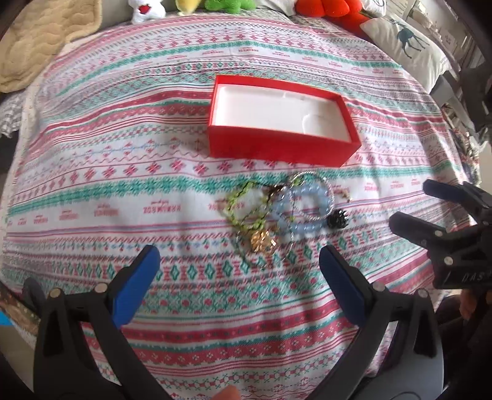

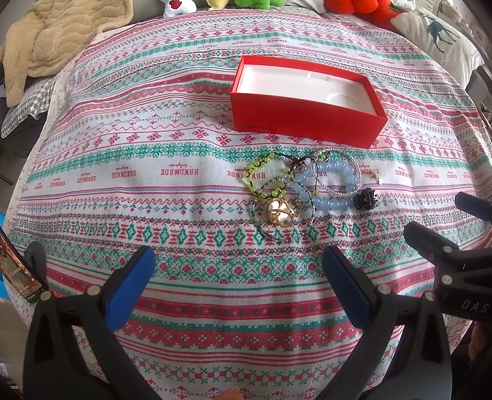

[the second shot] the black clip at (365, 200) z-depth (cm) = 18.1
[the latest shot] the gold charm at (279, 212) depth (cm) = 18.6
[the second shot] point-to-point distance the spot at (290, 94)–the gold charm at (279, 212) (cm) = 13.9
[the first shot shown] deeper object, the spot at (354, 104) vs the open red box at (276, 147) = spot at (354, 104)
